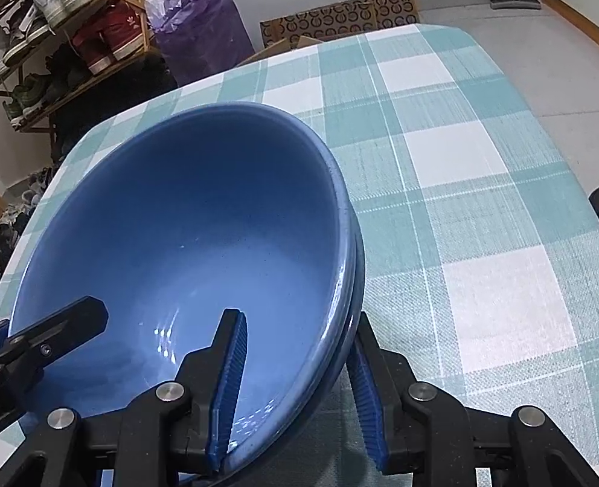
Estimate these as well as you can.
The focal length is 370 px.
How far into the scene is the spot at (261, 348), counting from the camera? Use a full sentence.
The spot at (261, 348) appears at a camera distance of 17.1 centimeters.
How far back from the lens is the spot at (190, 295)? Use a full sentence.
Along the camera's viewing axis, the spot at (190, 295) is 19.9 centimeters out.
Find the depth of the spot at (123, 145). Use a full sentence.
In camera coordinates, the spot at (123, 145) has a depth of 17.9 centimeters.
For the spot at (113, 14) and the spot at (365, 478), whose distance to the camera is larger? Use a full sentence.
Comparing the spot at (365, 478) and the spot at (113, 14), the more distant object is the spot at (113, 14).
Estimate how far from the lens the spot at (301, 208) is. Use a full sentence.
As far as I can tell, the spot at (301, 208) is 16.0 centimeters from the camera.
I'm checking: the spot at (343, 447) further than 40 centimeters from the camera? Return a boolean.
false
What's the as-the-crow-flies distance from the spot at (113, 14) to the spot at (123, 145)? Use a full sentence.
The Euclidean distance from the spot at (113, 14) to the spot at (123, 145) measures 93.5 centimeters.
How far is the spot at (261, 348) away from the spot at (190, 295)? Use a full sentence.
The Euclidean distance from the spot at (261, 348) to the spot at (190, 295) measures 5.5 centimeters.
